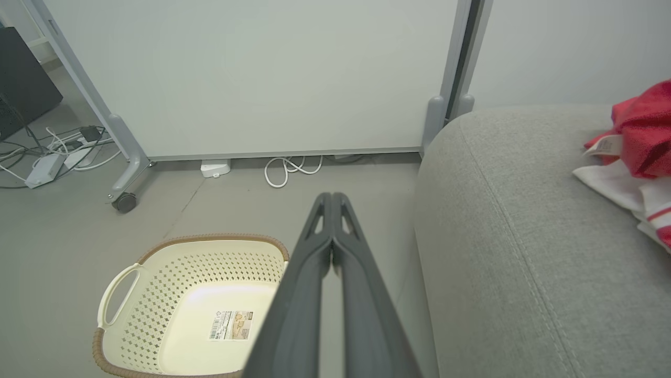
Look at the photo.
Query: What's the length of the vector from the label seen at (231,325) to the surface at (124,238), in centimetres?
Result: 45.6 centimetres.
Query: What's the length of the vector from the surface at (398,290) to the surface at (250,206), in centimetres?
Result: 47.6 centimetres.
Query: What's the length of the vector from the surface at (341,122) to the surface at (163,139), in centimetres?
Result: 57.3 centimetres.
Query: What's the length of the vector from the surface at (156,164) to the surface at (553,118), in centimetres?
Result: 116.1 centimetres.
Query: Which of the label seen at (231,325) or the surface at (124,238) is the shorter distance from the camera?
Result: The label seen at (231,325).
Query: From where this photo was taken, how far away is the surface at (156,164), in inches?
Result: 38.0 inches.
